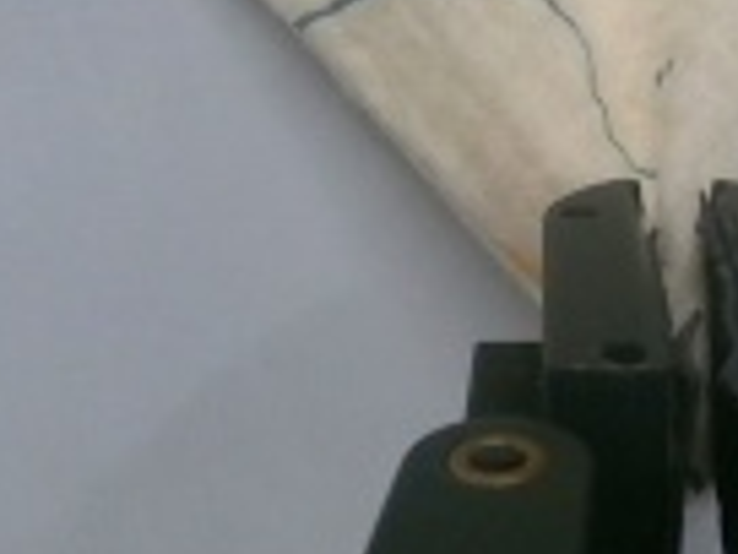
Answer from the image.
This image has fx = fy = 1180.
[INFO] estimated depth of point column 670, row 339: 8.5 centimetres
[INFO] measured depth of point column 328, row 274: 13.4 centimetres
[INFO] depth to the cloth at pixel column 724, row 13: 12.6 centimetres
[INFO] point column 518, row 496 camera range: 7.2 centimetres
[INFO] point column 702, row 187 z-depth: 11.7 centimetres
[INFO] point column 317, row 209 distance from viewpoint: 13.6 centimetres
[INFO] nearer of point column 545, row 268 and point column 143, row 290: point column 545, row 268
